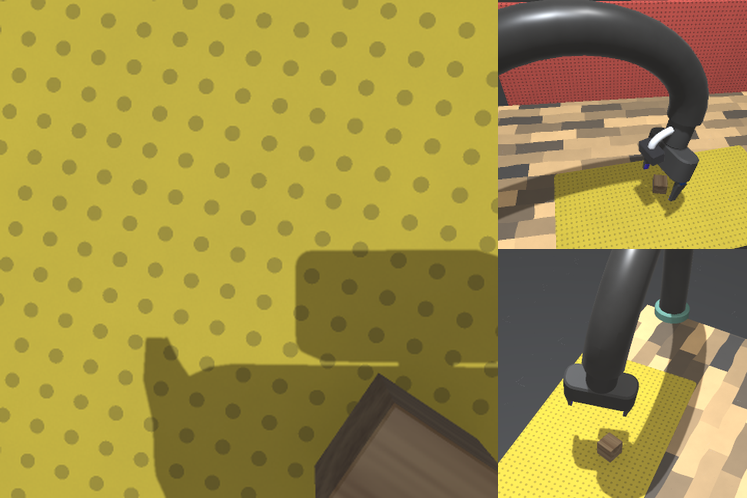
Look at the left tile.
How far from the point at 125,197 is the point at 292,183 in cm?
5.1

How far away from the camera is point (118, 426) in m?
0.190

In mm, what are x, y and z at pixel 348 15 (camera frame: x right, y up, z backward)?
(29, 68, -181)

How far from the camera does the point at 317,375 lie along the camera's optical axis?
0.184 meters

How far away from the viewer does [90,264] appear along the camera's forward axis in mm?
190

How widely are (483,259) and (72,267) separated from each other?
0.400ft

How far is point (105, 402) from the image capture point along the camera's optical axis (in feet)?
0.624

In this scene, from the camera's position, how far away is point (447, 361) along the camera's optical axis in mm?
181

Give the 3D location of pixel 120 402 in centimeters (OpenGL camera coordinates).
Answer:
(-3.9, -4.7, -19.0)

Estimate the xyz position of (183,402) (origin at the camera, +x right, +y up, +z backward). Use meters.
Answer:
(-0.020, -0.047, -0.188)

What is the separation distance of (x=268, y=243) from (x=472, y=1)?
90 millimetres

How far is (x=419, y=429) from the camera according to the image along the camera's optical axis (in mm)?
149

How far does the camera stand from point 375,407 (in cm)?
16.2

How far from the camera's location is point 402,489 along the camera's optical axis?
0.149 metres

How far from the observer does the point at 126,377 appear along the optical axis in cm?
18.9
